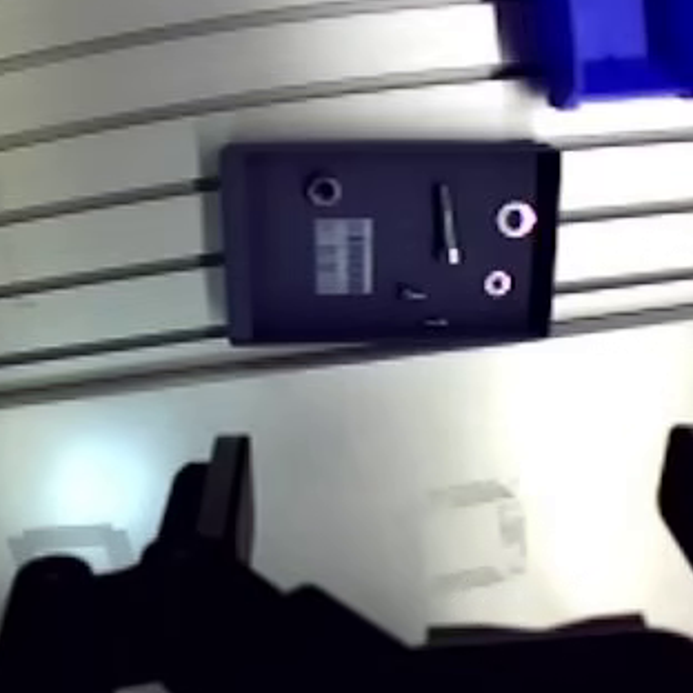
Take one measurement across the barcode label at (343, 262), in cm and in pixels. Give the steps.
Physical size ≈ 4.8 cm
Opposite edges: (343, 221), (343, 294)
Size in the image = 294 − 221 = 73 px
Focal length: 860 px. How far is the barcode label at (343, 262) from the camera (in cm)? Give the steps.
Distance from the camera = focal length × physical size ÷ size in the image = 860 × 4.8 ÷ 73 = 56.5 cm
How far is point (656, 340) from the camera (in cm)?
57.2
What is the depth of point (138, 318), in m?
0.567
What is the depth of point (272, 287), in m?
0.553
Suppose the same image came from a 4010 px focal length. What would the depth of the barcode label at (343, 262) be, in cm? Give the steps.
Distance from the camera = focal length × physical size ÷ size in the image = 4010 × 4.8 ÷ 73 = 263.7 cm
